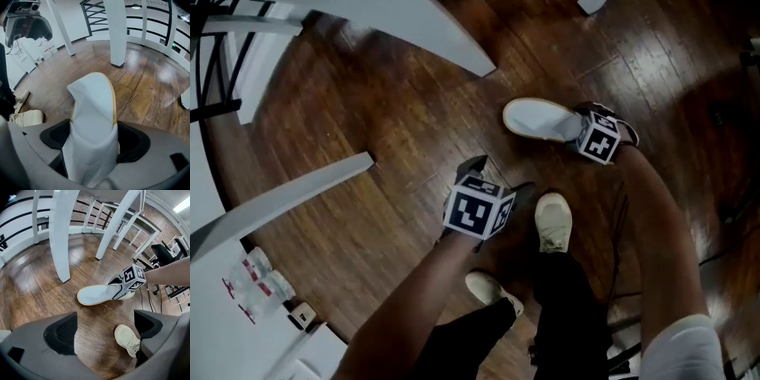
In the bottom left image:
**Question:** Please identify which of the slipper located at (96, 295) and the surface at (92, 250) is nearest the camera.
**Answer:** The slipper located at (96, 295)

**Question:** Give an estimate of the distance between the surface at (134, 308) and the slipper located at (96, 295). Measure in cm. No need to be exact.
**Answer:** 33cm

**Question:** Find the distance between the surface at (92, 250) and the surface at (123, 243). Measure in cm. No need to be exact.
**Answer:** 181cm

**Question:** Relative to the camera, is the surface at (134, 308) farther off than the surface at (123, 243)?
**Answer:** No

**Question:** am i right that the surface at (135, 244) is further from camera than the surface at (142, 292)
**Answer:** Yes

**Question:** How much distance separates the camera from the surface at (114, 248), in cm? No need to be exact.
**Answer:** 83cm

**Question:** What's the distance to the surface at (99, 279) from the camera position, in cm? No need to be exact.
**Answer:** 41cm

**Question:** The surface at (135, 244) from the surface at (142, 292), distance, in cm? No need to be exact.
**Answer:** 353cm

